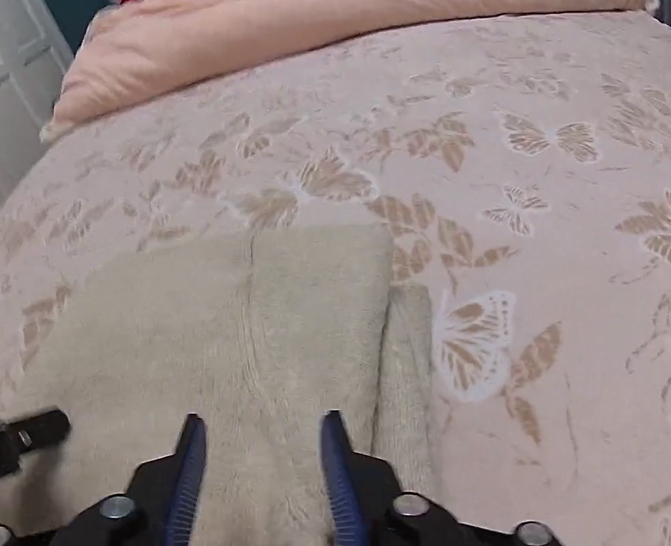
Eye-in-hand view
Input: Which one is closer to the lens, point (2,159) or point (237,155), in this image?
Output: Point (237,155).
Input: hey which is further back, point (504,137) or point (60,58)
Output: Point (60,58).
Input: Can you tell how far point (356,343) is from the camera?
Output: 19.9 centimeters.
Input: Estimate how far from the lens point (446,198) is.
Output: 36.5 centimeters.
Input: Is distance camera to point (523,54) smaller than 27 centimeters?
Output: No.
